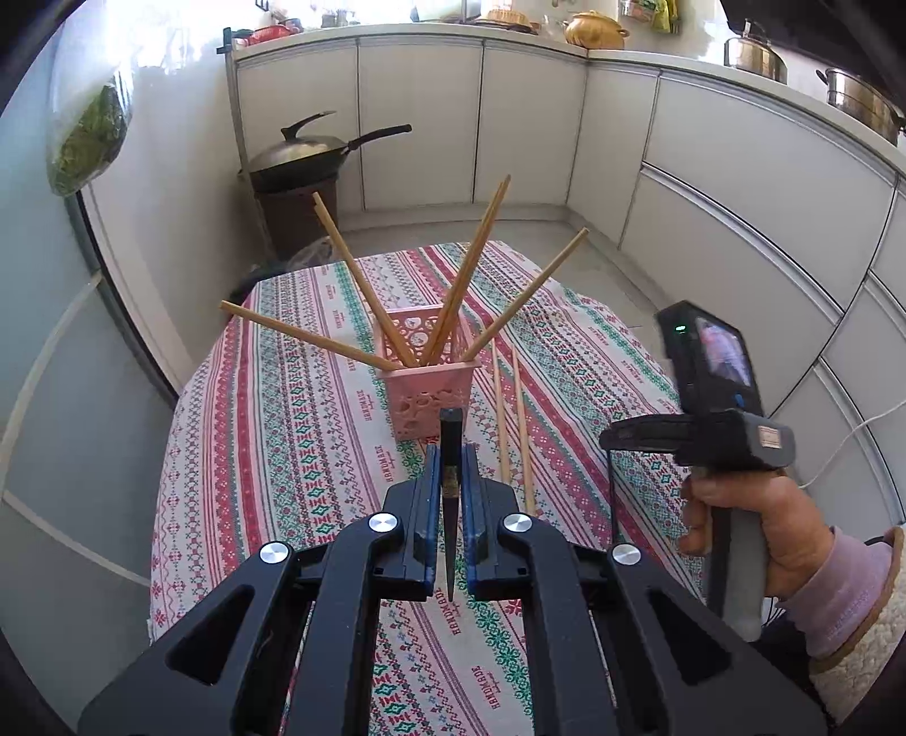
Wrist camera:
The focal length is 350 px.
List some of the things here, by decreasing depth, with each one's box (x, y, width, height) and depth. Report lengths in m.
- black frying pan: [249, 112, 163, 81]; 0.689 m
- wooden chopstick: [313, 192, 104, 175]; 0.294 m
- wooden chopstick: [420, 174, 91, 192]; 0.293 m
- wooden chopstick: [512, 347, 24, 169]; 0.284 m
- pink plastic basket: [374, 305, 106, 135]; 0.276 m

